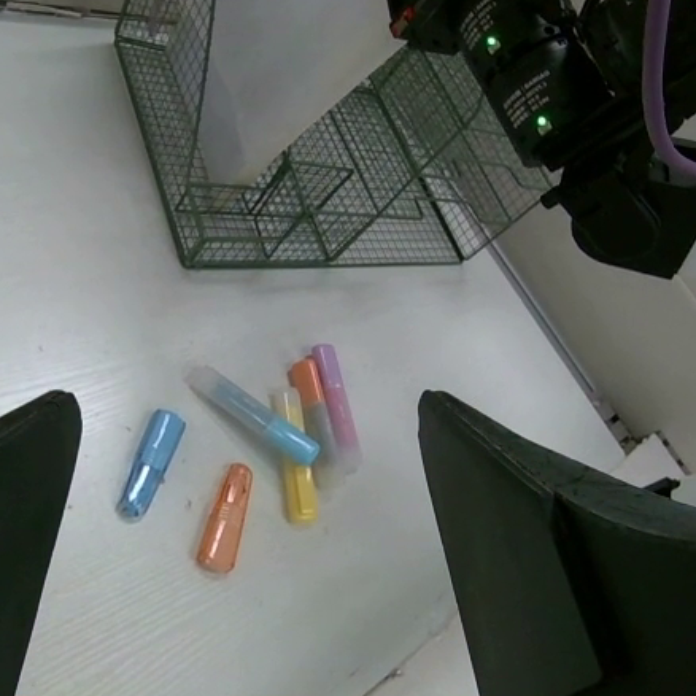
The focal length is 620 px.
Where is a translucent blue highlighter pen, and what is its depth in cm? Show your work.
Location: (205, 380)
Edges: (190, 370), (315, 458)
Size in the image = √((315 − 190)² + (458 − 370)²) = 153 px
Actual size ≈ 12.6 cm
Depth = focal length × actual size ÷ size in the image = 620 × 12.6 ÷ 153 = 51.1 cm
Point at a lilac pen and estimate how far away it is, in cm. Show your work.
Location: (324, 358)
Edges: (321, 345), (355, 468)
Size in the image = √((355 − 321)² + (468 − 345)²) = 128 px
Actual size ≈ 11.6 cm
Depth = focal length × actual size ÷ size in the image = 620 × 11.6 ÷ 128 = 56.2 cm
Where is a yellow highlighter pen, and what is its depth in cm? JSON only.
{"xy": [301, 488], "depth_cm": 50.3}
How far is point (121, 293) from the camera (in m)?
0.53
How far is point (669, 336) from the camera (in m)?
0.77
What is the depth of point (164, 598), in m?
0.43
